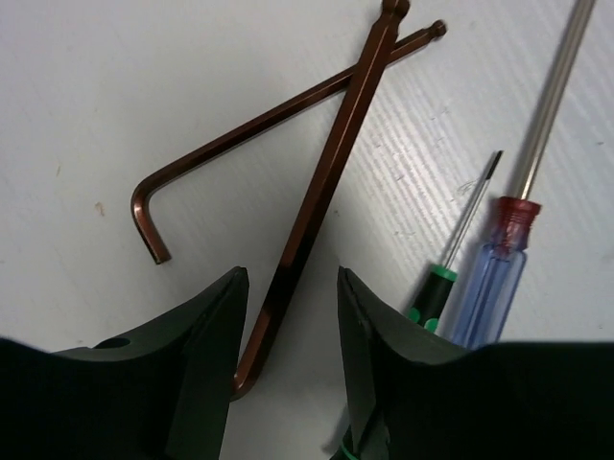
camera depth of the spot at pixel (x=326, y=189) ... 148 mm
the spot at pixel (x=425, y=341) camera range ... 78 mm
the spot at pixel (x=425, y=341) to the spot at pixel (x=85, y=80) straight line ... 164 mm
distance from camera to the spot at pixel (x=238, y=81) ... 149 mm
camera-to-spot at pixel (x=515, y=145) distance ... 144 mm
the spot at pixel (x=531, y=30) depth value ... 138 mm
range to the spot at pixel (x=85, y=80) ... 154 mm
